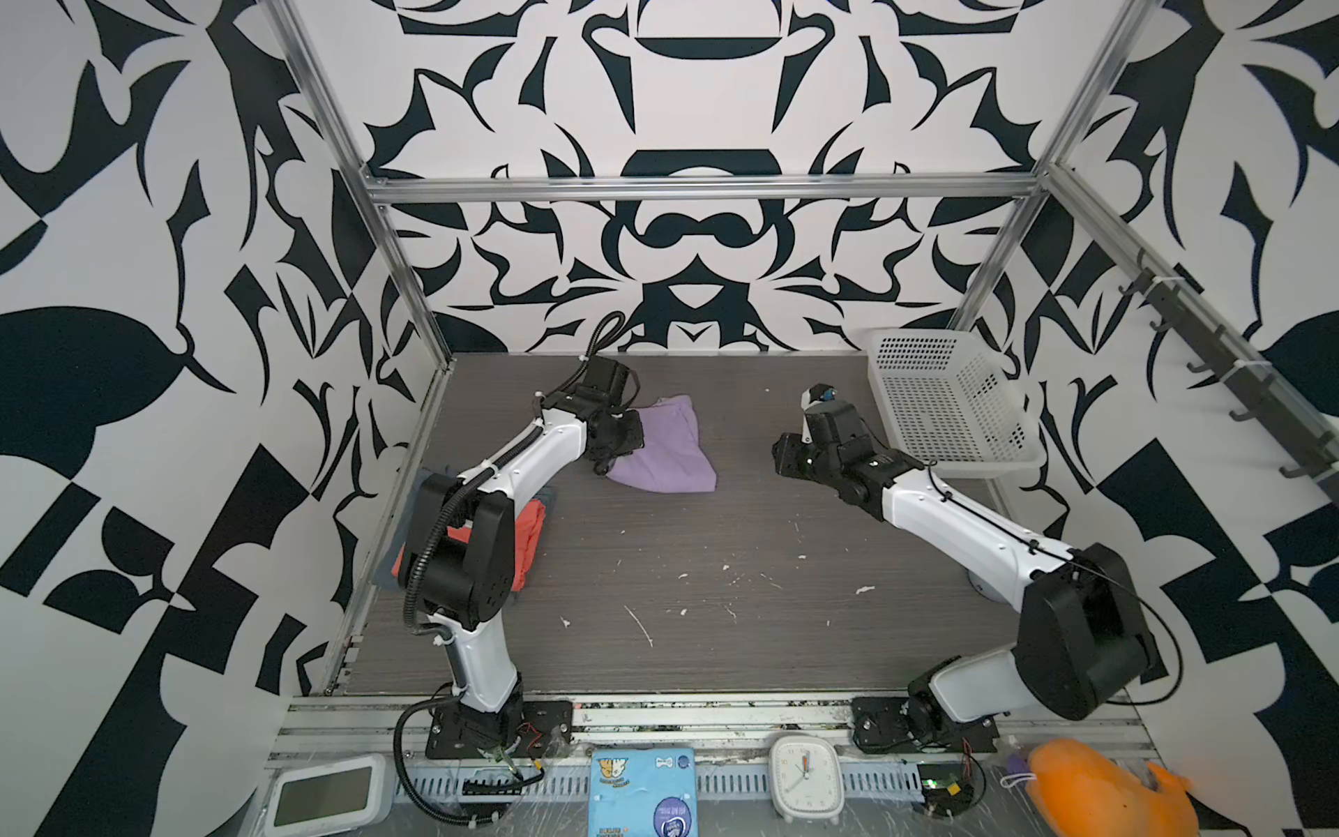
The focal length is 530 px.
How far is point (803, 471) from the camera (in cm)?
77.6
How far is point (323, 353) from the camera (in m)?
0.865
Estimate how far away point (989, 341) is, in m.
1.117
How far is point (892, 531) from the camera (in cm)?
60.7
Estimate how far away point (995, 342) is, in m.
1.096
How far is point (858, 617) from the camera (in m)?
0.871
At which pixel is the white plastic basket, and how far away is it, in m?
(948, 406), 1.139 m
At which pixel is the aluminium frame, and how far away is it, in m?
(1045, 185), 0.914 m
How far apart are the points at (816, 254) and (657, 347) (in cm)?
41.5
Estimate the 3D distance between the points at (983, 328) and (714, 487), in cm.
68.4
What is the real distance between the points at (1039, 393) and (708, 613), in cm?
71.5
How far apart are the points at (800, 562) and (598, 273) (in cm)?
70.1
